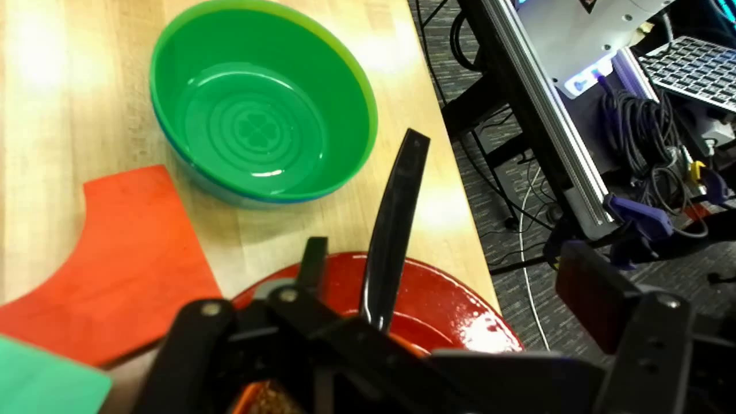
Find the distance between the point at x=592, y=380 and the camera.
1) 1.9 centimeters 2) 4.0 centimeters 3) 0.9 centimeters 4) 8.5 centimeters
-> 4)
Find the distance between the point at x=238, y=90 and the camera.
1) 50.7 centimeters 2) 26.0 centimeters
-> 2)
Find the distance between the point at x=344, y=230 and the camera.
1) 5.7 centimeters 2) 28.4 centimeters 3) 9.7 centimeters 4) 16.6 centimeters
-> 2)
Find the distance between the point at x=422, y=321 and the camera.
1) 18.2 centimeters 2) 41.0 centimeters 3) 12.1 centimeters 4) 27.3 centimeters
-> 4)
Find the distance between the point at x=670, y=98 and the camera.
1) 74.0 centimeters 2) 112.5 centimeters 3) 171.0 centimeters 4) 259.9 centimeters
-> 1)
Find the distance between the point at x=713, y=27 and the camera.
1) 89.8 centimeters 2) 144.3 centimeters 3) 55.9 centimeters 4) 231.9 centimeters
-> 1)
